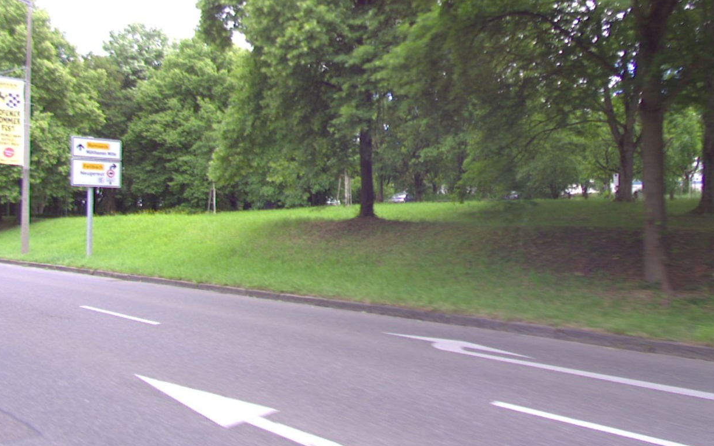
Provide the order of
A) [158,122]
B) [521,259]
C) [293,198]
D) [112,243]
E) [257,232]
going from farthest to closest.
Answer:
[158,122] > [293,198] > [112,243] > [257,232] > [521,259]

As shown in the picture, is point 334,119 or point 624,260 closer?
point 624,260

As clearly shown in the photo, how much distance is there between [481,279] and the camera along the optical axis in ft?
38.1

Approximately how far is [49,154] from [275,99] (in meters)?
29.6

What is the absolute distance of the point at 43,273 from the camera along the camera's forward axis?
57.9 ft

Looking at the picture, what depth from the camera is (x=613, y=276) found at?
10525 mm

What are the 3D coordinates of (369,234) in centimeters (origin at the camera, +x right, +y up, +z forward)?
(41, -35, 1736)

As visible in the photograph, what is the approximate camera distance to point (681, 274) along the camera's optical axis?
9919mm

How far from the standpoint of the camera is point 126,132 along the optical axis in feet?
188

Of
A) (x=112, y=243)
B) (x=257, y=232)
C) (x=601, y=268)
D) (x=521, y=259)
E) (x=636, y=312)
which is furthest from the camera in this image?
(x=112, y=243)

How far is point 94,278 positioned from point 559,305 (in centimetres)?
1253

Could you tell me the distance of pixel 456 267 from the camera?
42.1ft

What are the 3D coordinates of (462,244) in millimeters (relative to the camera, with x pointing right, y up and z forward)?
(2667, -517, 14467)

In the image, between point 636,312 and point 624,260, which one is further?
point 624,260

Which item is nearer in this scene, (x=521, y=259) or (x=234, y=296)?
(x=234, y=296)

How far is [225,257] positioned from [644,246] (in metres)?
11.4

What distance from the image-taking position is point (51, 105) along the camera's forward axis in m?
44.6

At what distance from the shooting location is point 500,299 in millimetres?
9031

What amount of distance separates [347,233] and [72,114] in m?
37.6

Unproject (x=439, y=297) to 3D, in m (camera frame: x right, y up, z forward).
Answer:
(1.40, -1.22, 9.69)

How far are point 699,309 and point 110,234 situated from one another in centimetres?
2488

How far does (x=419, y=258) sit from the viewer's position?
1416 centimetres

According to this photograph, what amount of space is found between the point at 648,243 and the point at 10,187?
41789 mm
